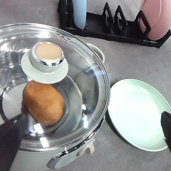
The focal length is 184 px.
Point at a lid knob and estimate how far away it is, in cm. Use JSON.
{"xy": [46, 55], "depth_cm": 26.7}
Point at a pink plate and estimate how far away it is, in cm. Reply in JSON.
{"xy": [158, 10], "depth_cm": 63.1}
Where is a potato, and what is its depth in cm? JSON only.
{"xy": [42, 103], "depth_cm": 32.4}
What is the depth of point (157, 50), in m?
0.741
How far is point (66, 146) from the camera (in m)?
0.265
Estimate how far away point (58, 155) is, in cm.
26.8
